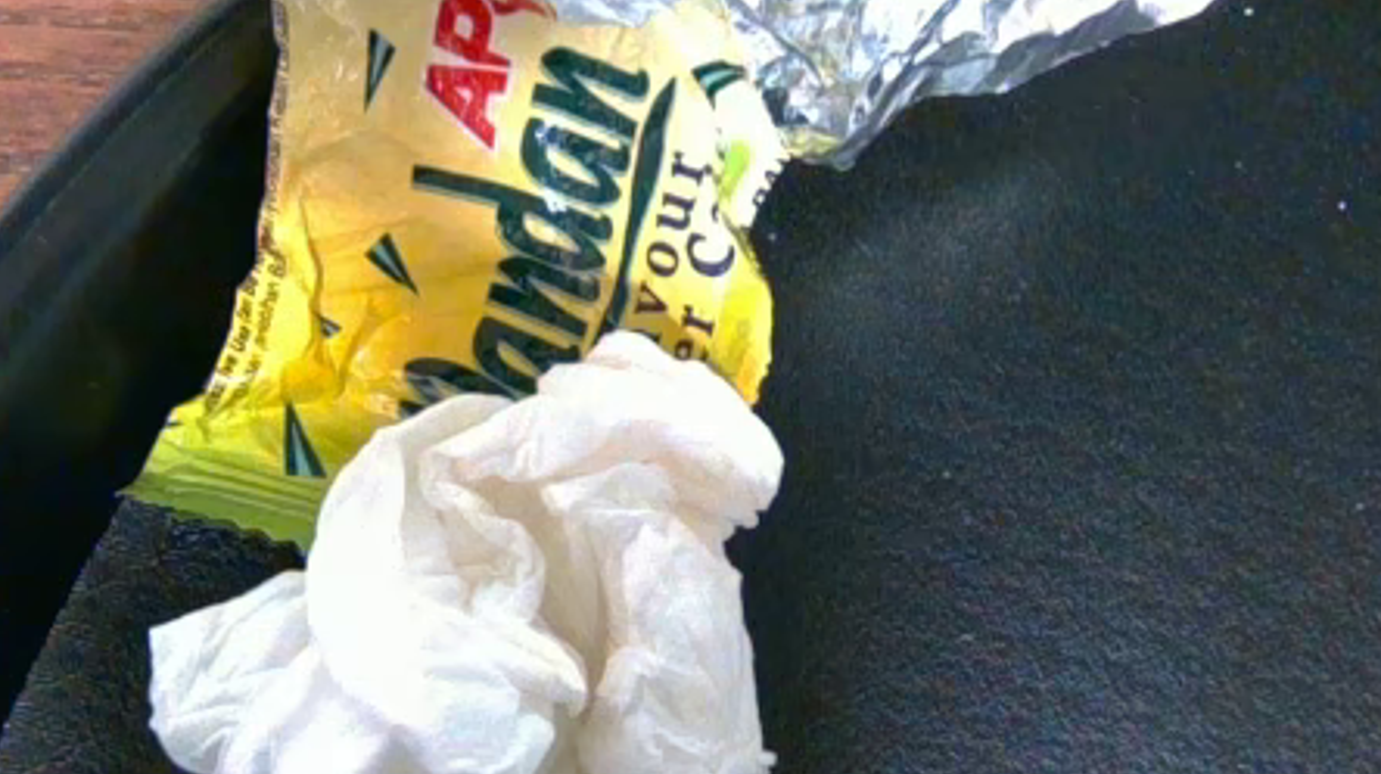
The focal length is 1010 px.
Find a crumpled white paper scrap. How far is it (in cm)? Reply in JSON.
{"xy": [468, 710], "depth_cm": 7.7}
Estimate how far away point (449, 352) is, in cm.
8.7
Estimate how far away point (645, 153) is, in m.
0.09
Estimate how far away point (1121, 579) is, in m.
0.12
